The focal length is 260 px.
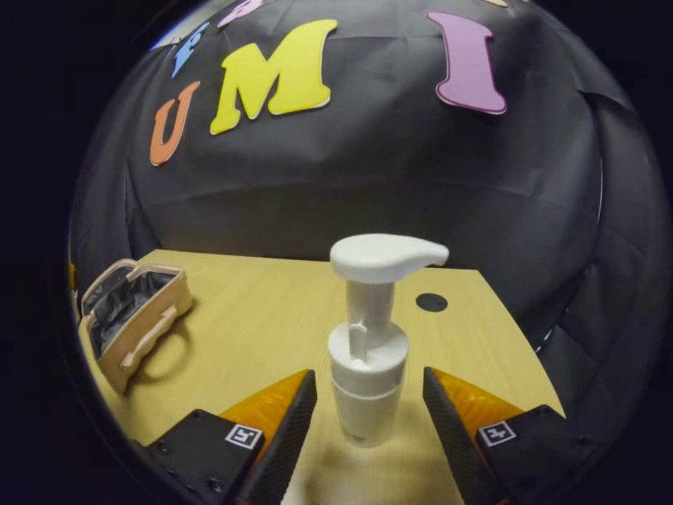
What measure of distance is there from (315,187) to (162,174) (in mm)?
536

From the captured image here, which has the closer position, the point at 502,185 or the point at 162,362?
the point at 162,362

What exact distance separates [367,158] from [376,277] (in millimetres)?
495

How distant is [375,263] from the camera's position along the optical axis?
98 millimetres

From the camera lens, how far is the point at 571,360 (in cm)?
47.1

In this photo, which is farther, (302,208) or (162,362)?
(302,208)

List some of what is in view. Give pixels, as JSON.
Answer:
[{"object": "white pump bottle", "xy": [369, 345]}, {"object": "suitcase", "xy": [131, 321]}, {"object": "yellow wooden table", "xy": [258, 313]}]

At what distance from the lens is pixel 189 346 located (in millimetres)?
334

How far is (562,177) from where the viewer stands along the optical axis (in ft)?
1.39

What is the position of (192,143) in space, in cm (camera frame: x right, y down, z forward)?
(-42.9, -37.4, 61.4)

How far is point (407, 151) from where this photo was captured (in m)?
0.50

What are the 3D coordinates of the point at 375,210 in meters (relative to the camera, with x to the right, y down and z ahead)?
(0.086, -0.109, 0.576)

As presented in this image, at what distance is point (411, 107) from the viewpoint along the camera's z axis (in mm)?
456

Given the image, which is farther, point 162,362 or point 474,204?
point 474,204

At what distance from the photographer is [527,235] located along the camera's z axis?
1.658ft

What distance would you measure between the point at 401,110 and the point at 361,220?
0.30 metres

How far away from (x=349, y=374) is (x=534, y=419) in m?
0.10

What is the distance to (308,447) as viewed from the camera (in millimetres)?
183
